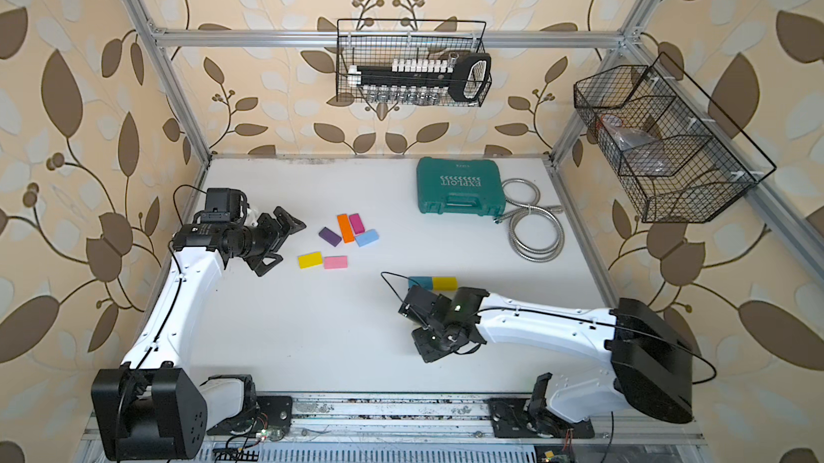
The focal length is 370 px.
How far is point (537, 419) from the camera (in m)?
0.652
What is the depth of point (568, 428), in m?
0.632
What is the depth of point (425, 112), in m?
1.132
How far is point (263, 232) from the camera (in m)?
0.714
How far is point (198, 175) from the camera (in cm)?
125.8
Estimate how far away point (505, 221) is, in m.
1.057
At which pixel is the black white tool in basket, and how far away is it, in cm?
(406, 81), 86.0 cm
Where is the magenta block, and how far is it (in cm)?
(358, 227), 104.8 cm
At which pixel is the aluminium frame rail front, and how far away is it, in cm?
(347, 418), 75.6 cm
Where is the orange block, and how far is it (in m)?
(343, 219), 1.066 m
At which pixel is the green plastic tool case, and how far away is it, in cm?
(444, 185), 108.6 cm
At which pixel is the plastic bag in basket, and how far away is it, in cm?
(644, 150), 70.6 cm
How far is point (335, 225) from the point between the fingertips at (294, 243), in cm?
25.9
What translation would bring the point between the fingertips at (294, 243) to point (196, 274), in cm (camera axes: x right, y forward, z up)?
-8.2, -30.0, -0.3
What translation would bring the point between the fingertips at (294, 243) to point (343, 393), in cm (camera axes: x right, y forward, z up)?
10.8, -2.9, -31.4
